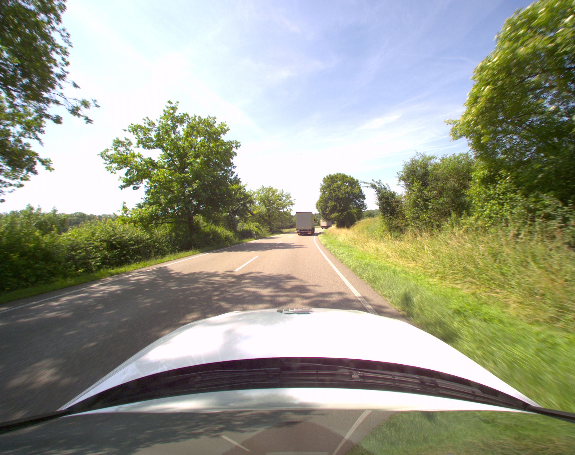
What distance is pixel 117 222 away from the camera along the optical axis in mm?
12172

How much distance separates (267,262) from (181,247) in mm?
9413

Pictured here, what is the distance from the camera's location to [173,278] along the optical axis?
6.83 meters

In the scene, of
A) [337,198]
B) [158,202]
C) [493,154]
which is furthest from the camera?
[337,198]

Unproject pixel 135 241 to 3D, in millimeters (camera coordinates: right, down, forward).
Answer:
(-8451, 834, 11663)

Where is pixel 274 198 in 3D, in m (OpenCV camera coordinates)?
(-3.80, -6.27, 49.09)

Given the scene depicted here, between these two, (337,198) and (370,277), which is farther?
(337,198)

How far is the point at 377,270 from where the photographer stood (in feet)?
20.6

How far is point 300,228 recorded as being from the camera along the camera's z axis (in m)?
34.9

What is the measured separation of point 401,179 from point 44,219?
32.3m

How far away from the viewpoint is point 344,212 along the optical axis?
42.4 m

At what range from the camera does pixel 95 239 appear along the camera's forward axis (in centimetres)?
987

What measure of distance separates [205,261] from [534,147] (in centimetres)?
1260

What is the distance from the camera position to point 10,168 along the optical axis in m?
7.20

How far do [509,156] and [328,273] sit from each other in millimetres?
6587

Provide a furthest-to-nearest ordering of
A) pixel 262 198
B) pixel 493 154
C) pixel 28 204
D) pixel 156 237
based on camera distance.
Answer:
1. pixel 262 198
2. pixel 28 204
3. pixel 156 237
4. pixel 493 154

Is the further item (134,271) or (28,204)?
(28,204)

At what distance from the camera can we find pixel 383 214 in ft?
50.4

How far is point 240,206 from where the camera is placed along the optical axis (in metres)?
32.0

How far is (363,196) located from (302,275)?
40.6 meters

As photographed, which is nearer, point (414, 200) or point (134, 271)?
point (134, 271)

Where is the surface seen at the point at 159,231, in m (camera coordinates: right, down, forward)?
(-8.19, 0.35, 13.34)

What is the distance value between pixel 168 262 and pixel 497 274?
1189cm
